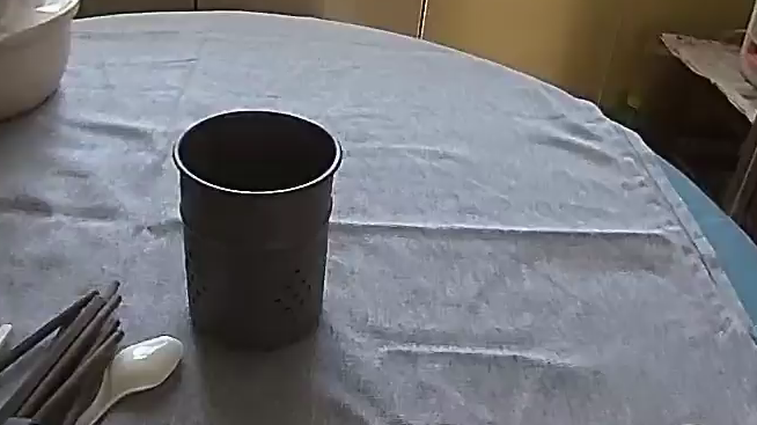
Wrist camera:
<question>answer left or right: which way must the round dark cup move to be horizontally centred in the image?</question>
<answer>right</answer>
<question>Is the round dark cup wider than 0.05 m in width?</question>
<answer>yes</answer>
